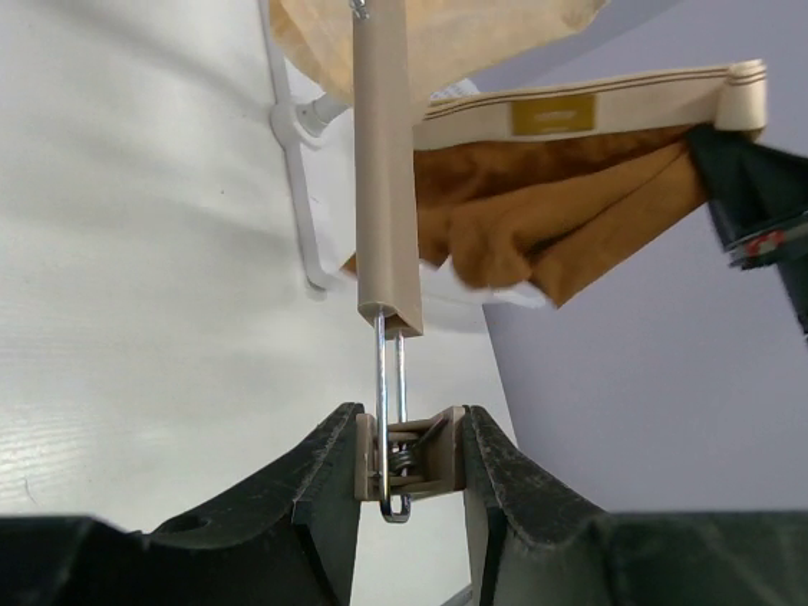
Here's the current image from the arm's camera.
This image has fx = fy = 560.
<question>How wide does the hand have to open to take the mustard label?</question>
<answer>23 mm</answer>
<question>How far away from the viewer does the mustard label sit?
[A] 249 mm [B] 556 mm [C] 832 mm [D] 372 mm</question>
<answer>[D] 372 mm</answer>
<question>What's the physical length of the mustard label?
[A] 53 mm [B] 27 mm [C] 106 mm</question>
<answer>[A] 53 mm</answer>
